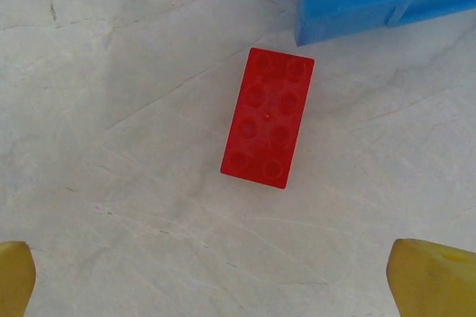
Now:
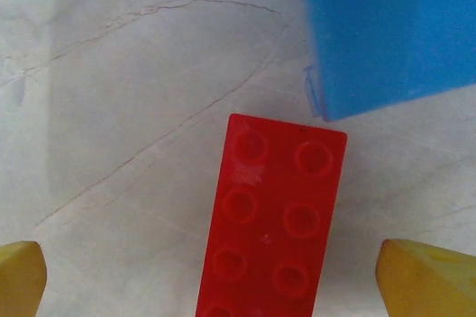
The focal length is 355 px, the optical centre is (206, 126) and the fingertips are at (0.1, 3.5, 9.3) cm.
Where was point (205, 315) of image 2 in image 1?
[230, 160]
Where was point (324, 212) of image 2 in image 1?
[301, 96]
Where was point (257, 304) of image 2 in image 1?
[261, 151]
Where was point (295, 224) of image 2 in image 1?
[285, 103]
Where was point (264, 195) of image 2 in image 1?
[268, 88]
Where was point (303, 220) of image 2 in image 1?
[290, 100]
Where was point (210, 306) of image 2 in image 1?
[233, 153]
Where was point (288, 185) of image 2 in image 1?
[281, 84]
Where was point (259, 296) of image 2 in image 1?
[262, 147]
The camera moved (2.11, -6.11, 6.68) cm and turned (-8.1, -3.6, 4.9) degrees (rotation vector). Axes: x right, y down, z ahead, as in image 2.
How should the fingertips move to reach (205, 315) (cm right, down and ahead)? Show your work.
In image 1: (230, 160)
Lens distortion: small
Corrected for the turn = (230, 160) rotated by (8.1, 3.6, -4.9) degrees = (253, 107)
Shift in y = 107 − 315 = -208 px
Pixels from centre = 107 − 126 = -19 px
Depth = (focal length × move down − pixels from centre × move ahead) / shift = (355 × (-6.11) − (-19) × 6.68) / (-208) = (-2169.05 − (-126.92)) / (-208) = -2042.13 / (-208) = 9.8 cm
Right of the camera = (x − centre x) × depth / focal length = (205 − 206) × 9.8 / 355 = 0.0 cm
Down from the camera = (y − centre y) × depth / focal length = (315 − 126) × 9.8 / 355 = 5.2 cm
Offset = (right, down, depth) − fingertips = (0.0, 5.2, 9.8) − (0.1, 3.5, 9.3) = (-0.1, 1.7, 0.5) cm
Between the fingers? no
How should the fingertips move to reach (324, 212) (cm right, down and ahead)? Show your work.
In image 1: (301, 96)
Lens distortion: small
Corrected for the turn = (301, 96) rotated by (8.1, 3.6, -4.9) degrees = (323, 34)
Shift in y = 34 − 212 = -178 px
Pixels from centre = 34 − 126 = -92 px
Depth = (focal length × move down − pixels from centre × move ahead) / shift = (355 × (-6.11) − (-92) × 6.68) / (-178) = (-2169.05 − (-614.56)) / (-178) = -1554.49 / (-178) = 8.7 cm
Right of the camera = (x − centre x) × depth / focal length = (324 − 206) × 8.7 / 355 = 2.9 cm
Down from the camera = (y − centre y) × depth / focal length = (212 − 126) × 8.7 / 355 = 2.1 cm
Offset = (right, down, depth) − fingertips = (2.9, 2.1, 8.7) − (0.1, 3.5, 9.3) = (2.8, -1.4, -0.6) cm
Between the fingers? maybe
